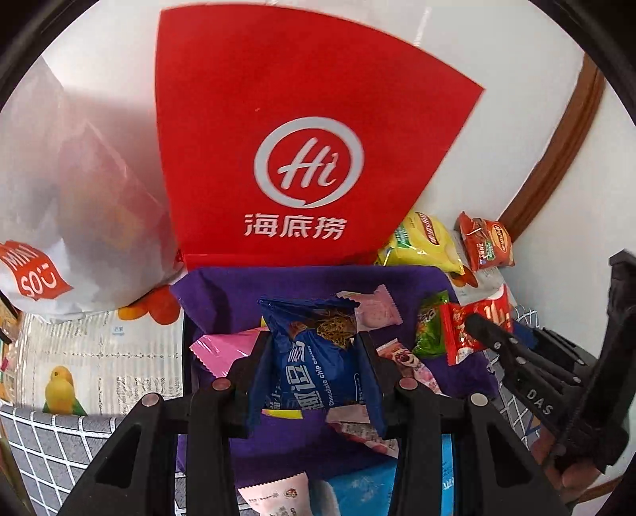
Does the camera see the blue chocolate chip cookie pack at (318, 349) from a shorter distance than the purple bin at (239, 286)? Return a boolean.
true
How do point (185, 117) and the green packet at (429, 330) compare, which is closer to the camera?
point (185, 117)
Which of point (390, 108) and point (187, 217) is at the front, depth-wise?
point (390, 108)
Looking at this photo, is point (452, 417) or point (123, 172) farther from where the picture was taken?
point (123, 172)
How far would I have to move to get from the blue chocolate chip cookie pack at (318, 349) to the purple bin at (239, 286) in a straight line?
17.1 centimeters
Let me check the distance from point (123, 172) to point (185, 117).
10.3 centimeters
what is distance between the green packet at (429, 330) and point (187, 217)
27.5 centimeters
